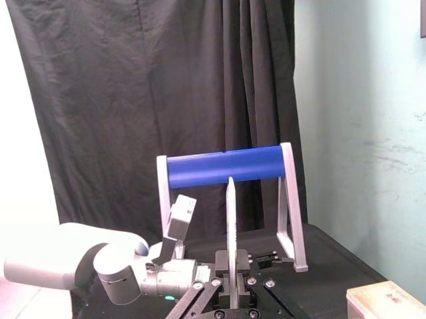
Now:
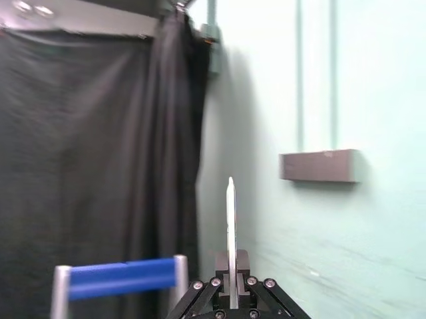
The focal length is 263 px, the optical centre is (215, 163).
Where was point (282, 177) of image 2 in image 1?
[420, 34]
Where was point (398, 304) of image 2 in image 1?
out of view
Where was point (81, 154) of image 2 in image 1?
[165, 73]
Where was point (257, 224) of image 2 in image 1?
[375, 118]
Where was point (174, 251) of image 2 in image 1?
hidden
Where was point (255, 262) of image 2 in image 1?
[374, 165]
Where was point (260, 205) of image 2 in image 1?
[380, 92]
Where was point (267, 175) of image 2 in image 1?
[391, 47]
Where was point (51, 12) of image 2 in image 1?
out of view
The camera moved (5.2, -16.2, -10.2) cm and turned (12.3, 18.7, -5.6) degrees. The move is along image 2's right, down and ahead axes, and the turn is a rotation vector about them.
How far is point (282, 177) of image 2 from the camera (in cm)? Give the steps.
Same point in image 1: (420, 34)
Lens distortion: small
Corrected for the turn = (420, 34) rotated by (-12.3, -18.7, 5.6) degrees = (305, 125)
Disparity in y = 125 - 177 = -52 px
Pixels from centre = 125 - 163 = -38 px
Depth = (focal length * move down - pixels from centre * move ahead) / disparity = (263 * (-16.2) - (-38) * (-10.2)) / (-52) = (-4260.6 - 387.6) / (-52) = -4648.2 / (-52) = 89.4 cm
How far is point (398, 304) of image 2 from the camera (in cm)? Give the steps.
Same point in image 1: out of view, so can't triangulate
Estimated depth ≈ 58.5 cm
